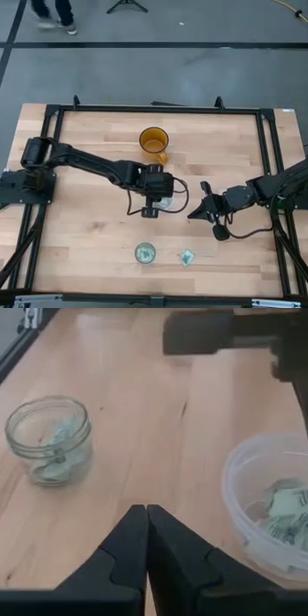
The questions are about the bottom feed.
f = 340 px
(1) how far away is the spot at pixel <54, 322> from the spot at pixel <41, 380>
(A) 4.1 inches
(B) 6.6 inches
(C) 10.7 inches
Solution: B
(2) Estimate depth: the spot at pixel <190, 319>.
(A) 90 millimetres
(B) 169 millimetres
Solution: B
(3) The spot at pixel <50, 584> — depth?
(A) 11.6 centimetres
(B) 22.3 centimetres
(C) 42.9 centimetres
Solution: B
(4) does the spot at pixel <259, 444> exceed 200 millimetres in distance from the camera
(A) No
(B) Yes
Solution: B
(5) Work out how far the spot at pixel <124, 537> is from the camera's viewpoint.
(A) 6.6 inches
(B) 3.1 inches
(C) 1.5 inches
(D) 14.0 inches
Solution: B
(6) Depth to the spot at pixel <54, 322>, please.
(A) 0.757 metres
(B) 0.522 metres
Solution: B
